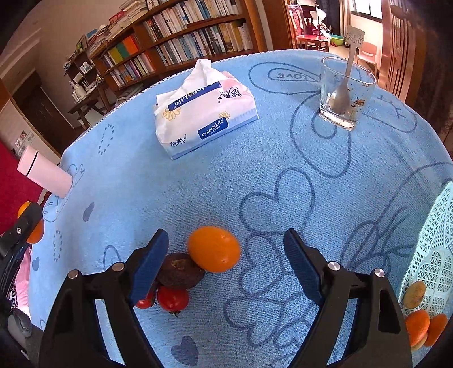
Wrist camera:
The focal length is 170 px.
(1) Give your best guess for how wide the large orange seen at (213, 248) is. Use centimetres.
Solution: 4cm
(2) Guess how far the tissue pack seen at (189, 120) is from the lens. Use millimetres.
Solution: 187mm
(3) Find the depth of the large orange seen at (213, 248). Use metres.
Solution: 0.13m
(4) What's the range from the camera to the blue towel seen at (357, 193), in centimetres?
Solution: 13cm
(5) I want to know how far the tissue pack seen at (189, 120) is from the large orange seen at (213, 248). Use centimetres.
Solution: 14cm
